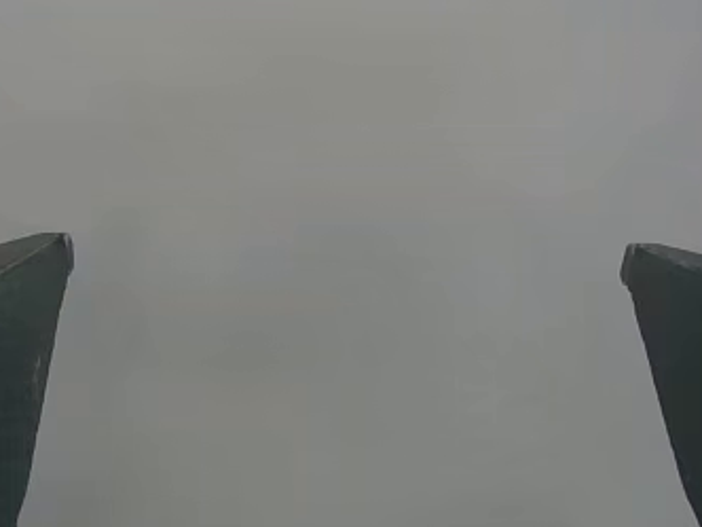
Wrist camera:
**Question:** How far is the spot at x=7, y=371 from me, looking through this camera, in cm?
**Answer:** 7.8 cm.

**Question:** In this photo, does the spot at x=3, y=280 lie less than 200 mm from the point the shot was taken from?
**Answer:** yes

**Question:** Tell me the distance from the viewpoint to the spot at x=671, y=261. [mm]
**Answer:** It's roughly 95 mm from the lens.

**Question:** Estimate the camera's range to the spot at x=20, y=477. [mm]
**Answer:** About 82 mm.

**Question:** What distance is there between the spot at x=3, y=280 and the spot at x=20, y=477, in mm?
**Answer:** Around 20 mm.

